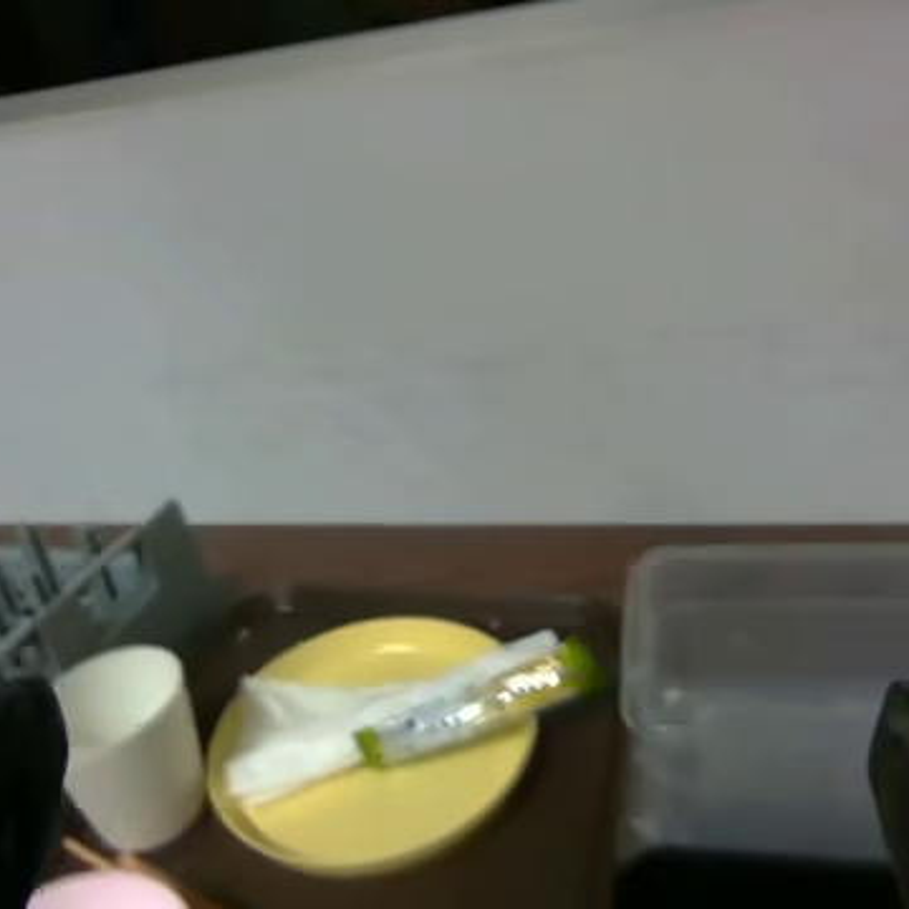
Input: How much must you move, and which ways, to put your fingers on the plate at pixel x=372, y=819? No need to be exact.
Output: left: 5 cm, down: 28 cm, forward: 23 cm
